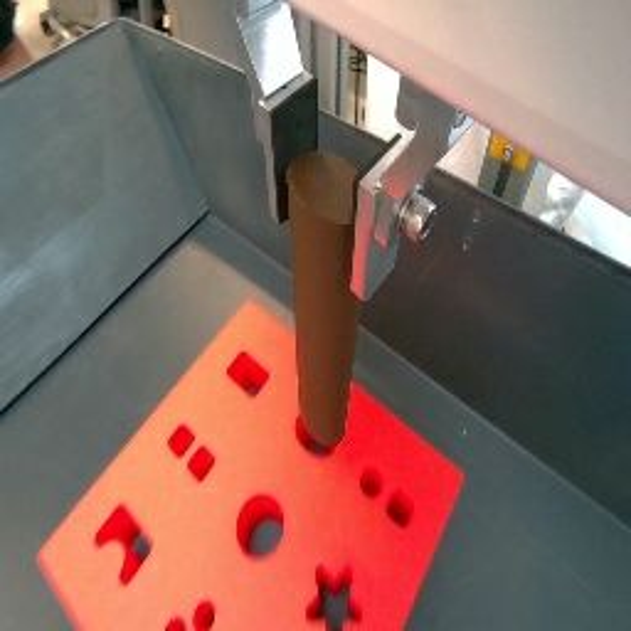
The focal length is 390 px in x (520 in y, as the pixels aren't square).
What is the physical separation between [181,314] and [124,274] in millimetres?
84

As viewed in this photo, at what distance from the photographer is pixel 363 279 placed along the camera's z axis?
134 millimetres

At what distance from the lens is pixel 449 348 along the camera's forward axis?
1.194 feet

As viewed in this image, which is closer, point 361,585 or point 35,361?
point 361,585

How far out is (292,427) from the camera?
317mm

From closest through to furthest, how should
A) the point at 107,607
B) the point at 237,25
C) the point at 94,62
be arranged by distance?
the point at 237,25 → the point at 107,607 → the point at 94,62

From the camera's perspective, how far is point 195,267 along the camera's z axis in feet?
1.56

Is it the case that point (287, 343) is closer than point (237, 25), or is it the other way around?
point (237, 25)

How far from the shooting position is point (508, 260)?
0.30 meters

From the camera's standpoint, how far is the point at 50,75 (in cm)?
44.1

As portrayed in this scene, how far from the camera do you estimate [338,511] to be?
28.4 cm

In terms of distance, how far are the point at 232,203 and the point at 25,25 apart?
110.74 inches

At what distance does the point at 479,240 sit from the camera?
313mm

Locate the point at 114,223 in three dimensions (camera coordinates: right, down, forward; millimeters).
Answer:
(-232, -83, 458)

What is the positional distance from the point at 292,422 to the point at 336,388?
4.97 inches

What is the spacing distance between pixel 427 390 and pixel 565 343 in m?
0.12

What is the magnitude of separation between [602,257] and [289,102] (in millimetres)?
252

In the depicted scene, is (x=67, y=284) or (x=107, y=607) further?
(x=67, y=284)

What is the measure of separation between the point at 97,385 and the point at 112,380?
1.5cm

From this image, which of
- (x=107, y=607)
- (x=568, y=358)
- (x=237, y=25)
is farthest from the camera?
(x=568, y=358)

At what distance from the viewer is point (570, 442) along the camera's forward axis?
323mm

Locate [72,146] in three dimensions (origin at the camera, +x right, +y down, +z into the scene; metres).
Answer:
(-0.275, -0.148, 0.444)

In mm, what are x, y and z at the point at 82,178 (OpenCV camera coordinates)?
(-264, -120, 446)
